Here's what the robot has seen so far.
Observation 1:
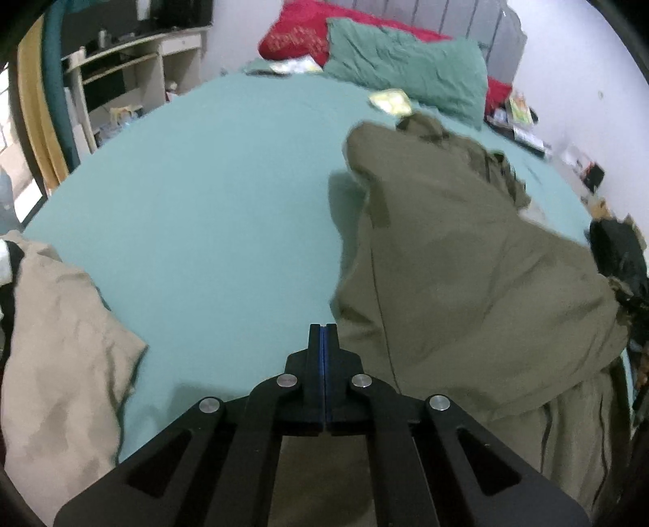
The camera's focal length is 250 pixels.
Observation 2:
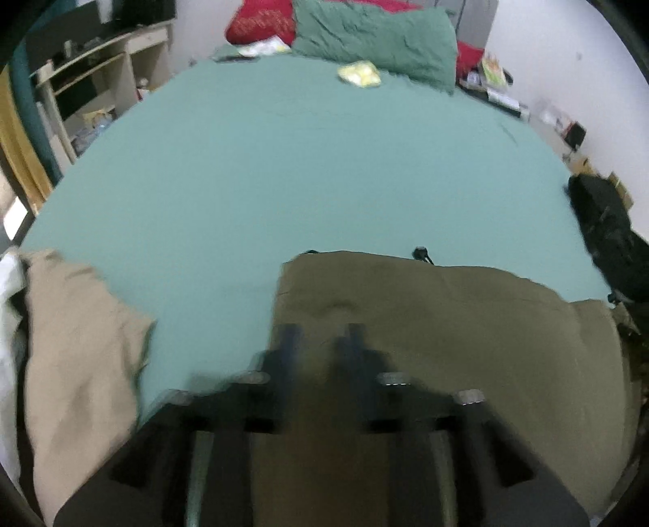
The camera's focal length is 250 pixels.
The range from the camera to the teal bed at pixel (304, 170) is 294mm.
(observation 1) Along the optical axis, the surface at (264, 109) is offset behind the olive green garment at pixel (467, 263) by 262mm.
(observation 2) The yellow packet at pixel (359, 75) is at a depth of 506mm.
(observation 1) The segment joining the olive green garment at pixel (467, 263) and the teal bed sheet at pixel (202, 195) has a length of 259mm.
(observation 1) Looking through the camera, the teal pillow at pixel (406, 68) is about 609mm away.
